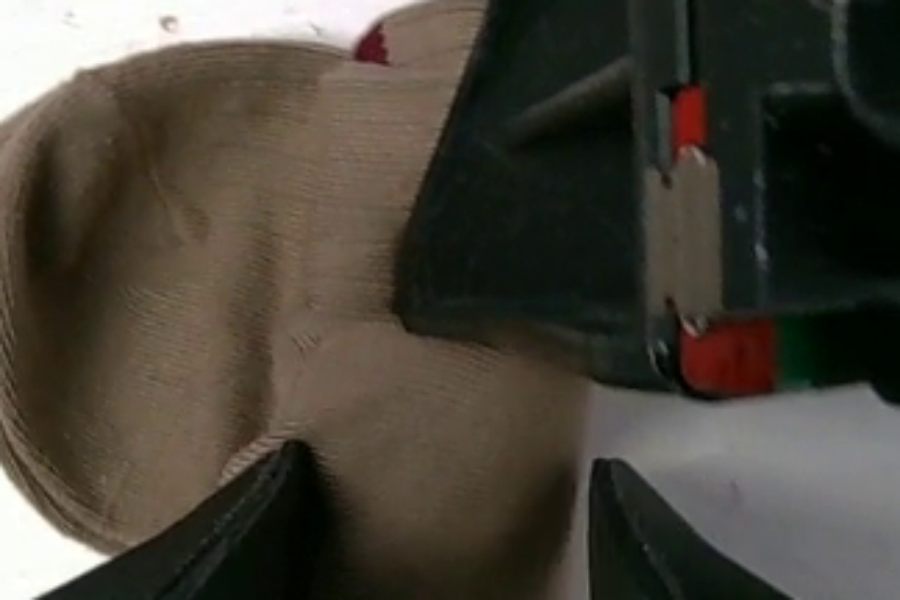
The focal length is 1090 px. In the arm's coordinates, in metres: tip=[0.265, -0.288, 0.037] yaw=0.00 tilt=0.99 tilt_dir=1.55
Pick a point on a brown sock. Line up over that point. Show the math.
Brown sock: at (165, 245)
Going straight down, the gripper lands at: (447, 477)
Error right in the picture ≈ -0.043 m
Error up in the picture ≈ 0.034 m
Picture right, in the arm's axes = (cos(yaw), sin(yaw)) = (cos(0.00), sin(0.00)) = (1.000, 0.000)
Picture up, in the arm's axes = (-sin(yaw), cos(yaw)) = (0.000, 1.000)
Move = error right · picture right + error up · picture up = -0.043 · (1.000, 0.000) + 0.034 · (0.000, 1.000) = (-0.043, 0.034) m
New position = tip + move = (0.265, -0.288) + (-0.043, 0.034) = (0.222, -0.254) m
Distance to move = √((-0.043)² + 0.034²) = 0.055 m
Lined up already (within 0.02 m)? 0.055 ≥ 0.02, so no
